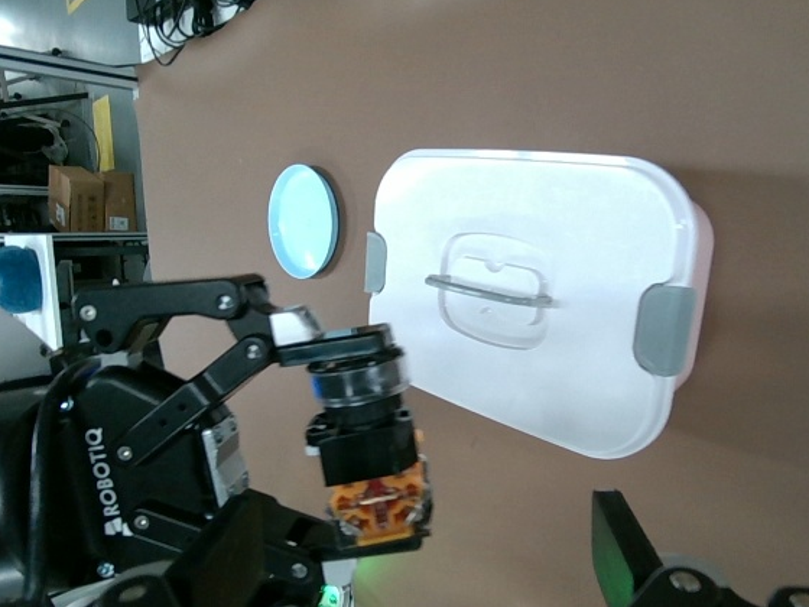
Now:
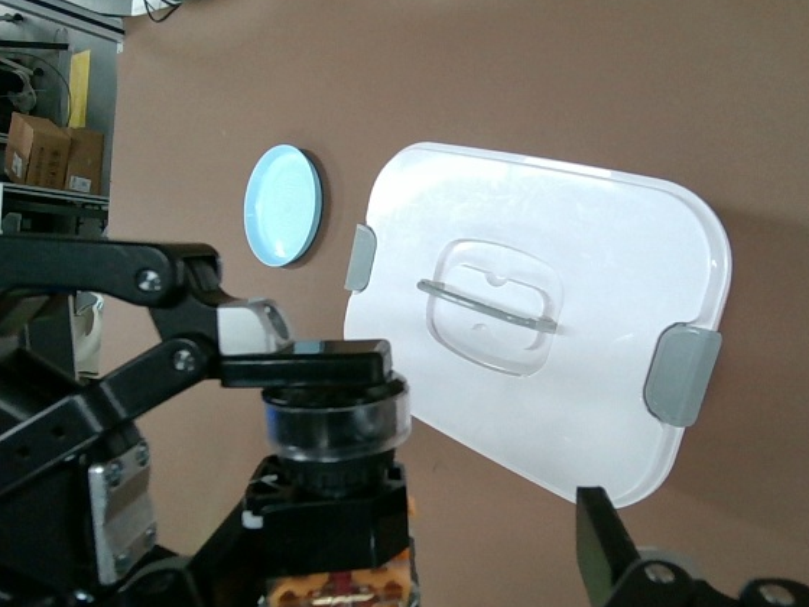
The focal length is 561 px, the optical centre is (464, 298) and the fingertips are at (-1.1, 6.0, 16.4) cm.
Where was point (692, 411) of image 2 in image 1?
[679, 360]
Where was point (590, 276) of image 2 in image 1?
[574, 252]
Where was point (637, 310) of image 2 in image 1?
[619, 276]
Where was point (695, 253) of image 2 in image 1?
[661, 219]
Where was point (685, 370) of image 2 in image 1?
[667, 326]
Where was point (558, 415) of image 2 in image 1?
[562, 380]
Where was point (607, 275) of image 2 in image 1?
[589, 249]
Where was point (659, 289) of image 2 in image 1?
[635, 256]
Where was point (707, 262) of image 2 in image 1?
[672, 226]
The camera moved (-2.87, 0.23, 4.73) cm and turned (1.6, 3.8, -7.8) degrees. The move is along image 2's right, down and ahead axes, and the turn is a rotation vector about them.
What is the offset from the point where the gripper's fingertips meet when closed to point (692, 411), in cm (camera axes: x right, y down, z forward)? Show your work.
In image 1: (679, 360)
Lens distortion: small
Corrected for the turn = (679, 360) rotated by (-1.6, -3.8, 7.8) degrees = (627, 400)
Disparity in x = 627 − 692 = -65 px
Pixels from centre = 627 − 464 = 163 px
Depth = (focal length × move right − pixels from centre × move ahead) / disparity = (561 × (-2.87) − 163 × 4.73) / (-65) = (-1610.07 − 770.99) / (-65) = -2381.06 / (-65) = 36.6 cm
Right of the camera = (x − centre x) × depth / focal length = (692 − 464) × 36.6 / 561 = 14.9 cm
Down from the camera = (y − centre y) × depth / focal length = (411 − 298) × 36.6 / 561 = 7.4 cm
Offset = (right, down, depth) − fingertips = (14.9, 7.4, 36.6) − (-1.1, 6.0, 16.4) = (16.0, 1.4, 20.2) cm
Between the fingers? no
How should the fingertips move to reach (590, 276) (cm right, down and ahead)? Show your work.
In image 1: (574, 252)
Lens distortion: small
Corrected for the turn = (574, 252) rotated by (-1.6, -3.8, 7.8) degrees = (540, 281)
Disparity in x = 540 − 590 = -50 px
Pixels from centre = 540 − 464 = 76 px
Depth = (focal length × move right − pixels from centre × move ahead) / disparity = (561 × (-2.87) − 76 × 4.73) / (-50) = (-1610.07 − 359.48) / (-50) = -1969.55 / (-50) = 39.4 cm
Right of the camera = (x − centre x) × depth / focal length = (590 − 464) × 39.4 / 561 = 8.8 cm
Down from the camera = (y − centre y) × depth / focal length = (276 − 298) × 39.4 / 561 = -1.5 cm
Offset = (right, down, depth) − fingertips = (8.8, -1.5, 39.4) − (-1.1, 6.0, 16.4) = (9.9, -7.5, 23.0) cm
Between the fingers? no
